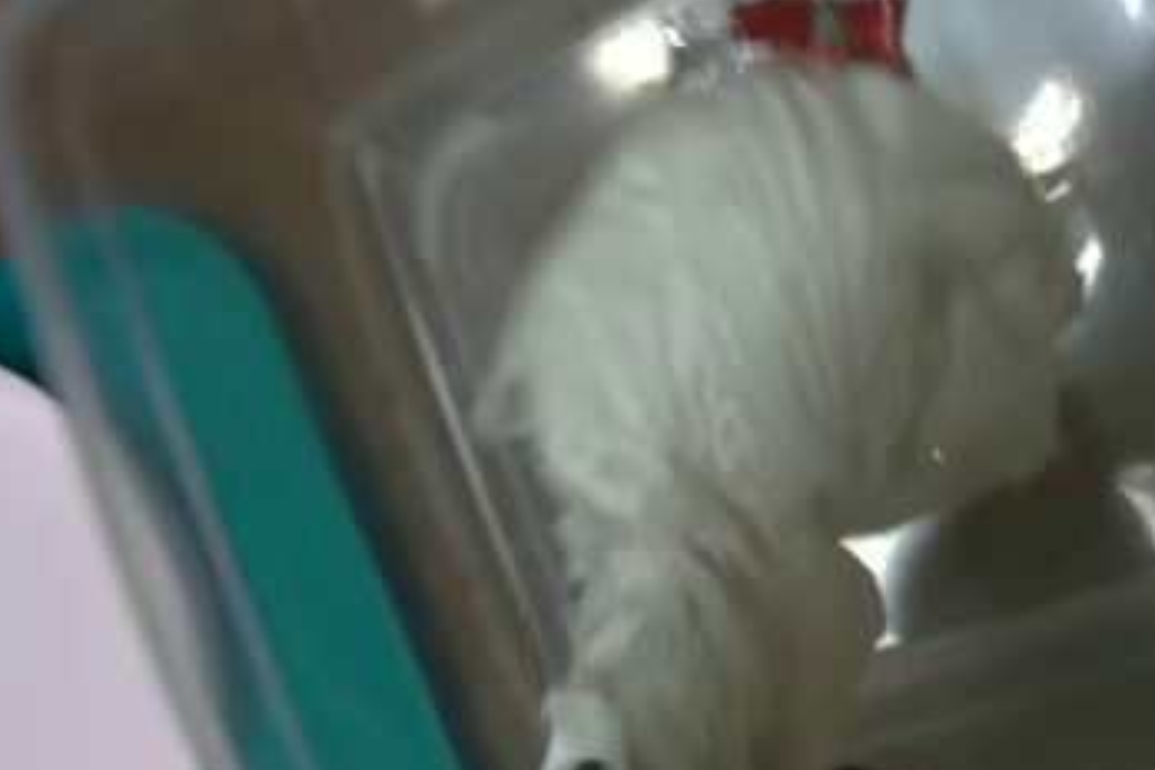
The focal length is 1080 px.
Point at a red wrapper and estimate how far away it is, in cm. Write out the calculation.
Pixel: (828, 31)
Edge pixels: (735, 33), (901, 33)
Size in the image = 901 - 735 = 166 px
Real size: about 3.8 cm
Depth = focal length * real size / size in the image = 1080 * 3.8 / 166 = 24.7 cm
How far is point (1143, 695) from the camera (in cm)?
24.0
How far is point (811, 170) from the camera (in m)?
0.113
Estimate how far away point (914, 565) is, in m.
0.249
